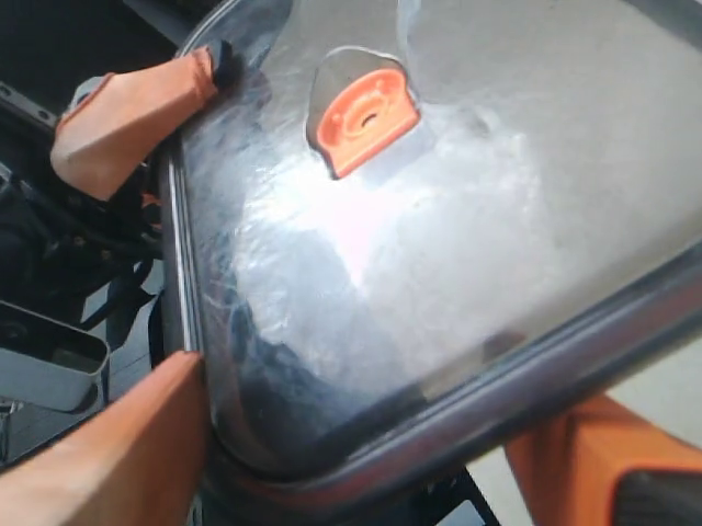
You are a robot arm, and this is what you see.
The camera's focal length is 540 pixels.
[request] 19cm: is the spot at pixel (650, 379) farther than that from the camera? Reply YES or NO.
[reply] YES
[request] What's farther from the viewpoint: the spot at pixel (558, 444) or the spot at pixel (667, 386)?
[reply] Comparing how far the spot at pixel (558, 444) and the spot at pixel (667, 386) are from the camera, the farther is the spot at pixel (667, 386).
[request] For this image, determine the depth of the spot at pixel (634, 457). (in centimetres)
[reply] The distance between the lens and the spot at pixel (634, 457) is 7.3cm.
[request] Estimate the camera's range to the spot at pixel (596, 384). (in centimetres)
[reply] Relative to the camera, the spot at pixel (596, 384) sits at a depth of 8.5cm.
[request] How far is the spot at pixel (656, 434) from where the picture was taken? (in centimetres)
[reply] Seen from the camera, the spot at pixel (656, 434) lies at a depth of 7.9cm.
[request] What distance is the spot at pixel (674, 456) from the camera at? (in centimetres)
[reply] The spot at pixel (674, 456) is at a depth of 7.3cm.
